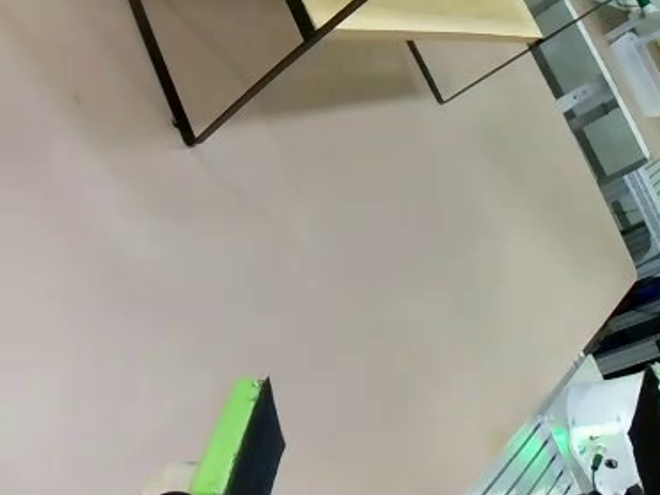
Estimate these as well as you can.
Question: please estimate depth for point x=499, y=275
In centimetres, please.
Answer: 73.8

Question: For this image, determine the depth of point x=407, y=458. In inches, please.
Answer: 21.0

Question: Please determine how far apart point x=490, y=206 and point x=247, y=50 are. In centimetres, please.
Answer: 36.6

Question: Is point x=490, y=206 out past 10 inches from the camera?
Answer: Yep

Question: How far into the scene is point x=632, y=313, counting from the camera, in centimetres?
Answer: 224.9

